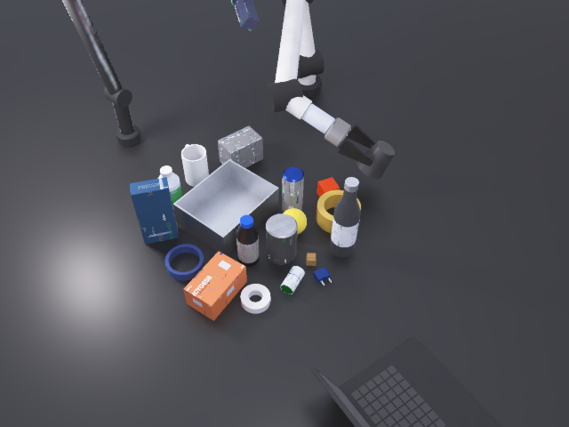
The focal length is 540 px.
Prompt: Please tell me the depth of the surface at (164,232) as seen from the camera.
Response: 1.34m

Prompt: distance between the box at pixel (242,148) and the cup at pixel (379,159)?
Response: 0.37m

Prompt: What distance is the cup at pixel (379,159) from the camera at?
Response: 1.40m

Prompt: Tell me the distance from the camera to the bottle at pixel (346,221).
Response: 1.24m

